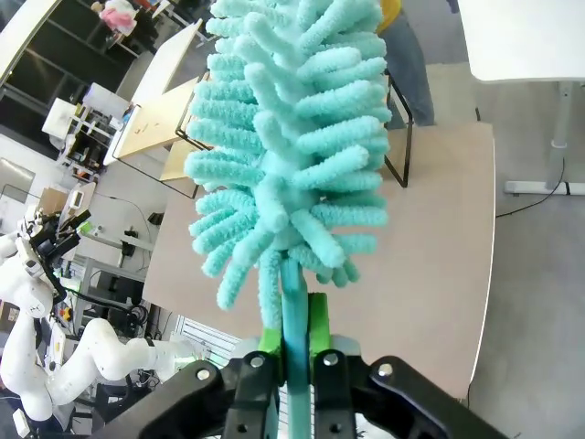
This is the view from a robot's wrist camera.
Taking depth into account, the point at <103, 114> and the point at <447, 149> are five hundred twenty-one centimetres apart.
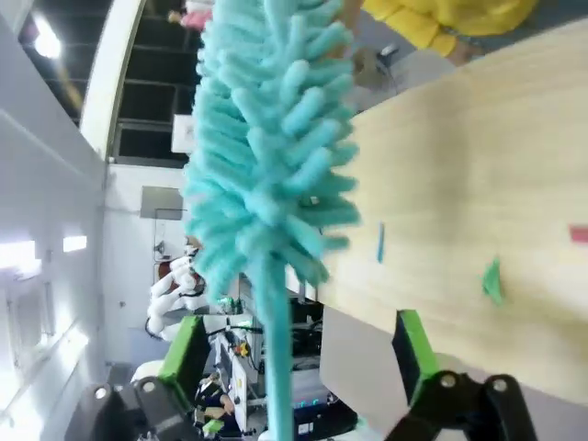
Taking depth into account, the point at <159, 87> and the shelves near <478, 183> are six hundred thirty-four centimetres apart.
